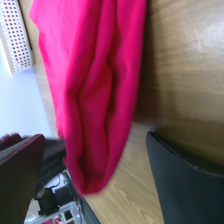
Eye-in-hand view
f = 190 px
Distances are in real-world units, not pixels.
Measure the straight-line distance from the spot at column 99, row 214 to the spot at column 91, row 170.
259 mm

Say the depth of the spot at column 91, row 170.
140 mm

What's the 3D distance the spot at column 95, row 186 to the spot at column 210, row 46?
116 mm

Estimate the camera's range to the spot at column 57, row 156.
156 mm

